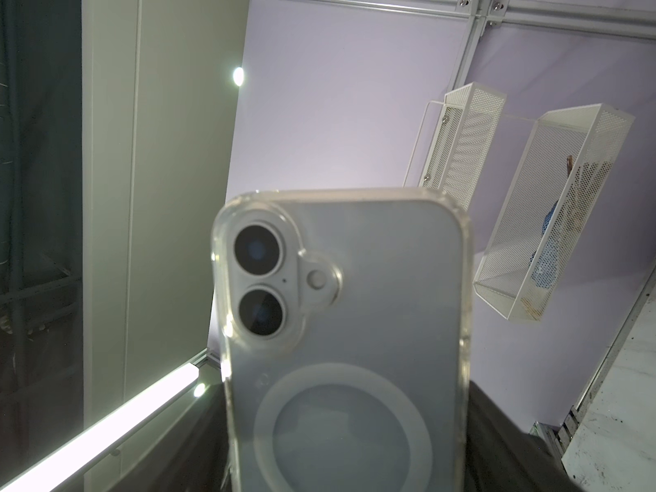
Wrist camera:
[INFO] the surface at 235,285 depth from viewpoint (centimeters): 7.6
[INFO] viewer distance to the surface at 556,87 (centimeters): 49.8
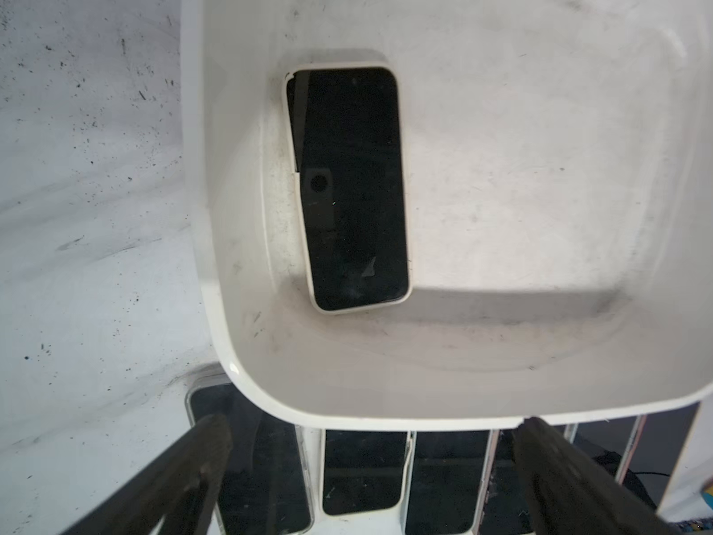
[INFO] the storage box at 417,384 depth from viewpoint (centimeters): 19.1
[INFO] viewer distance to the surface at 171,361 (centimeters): 23.0
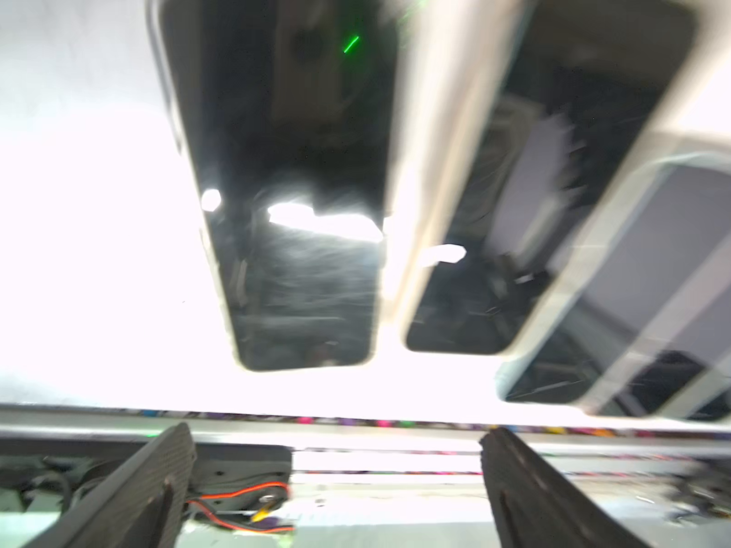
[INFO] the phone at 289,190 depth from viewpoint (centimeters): 11.6
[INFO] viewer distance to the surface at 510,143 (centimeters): 11.5
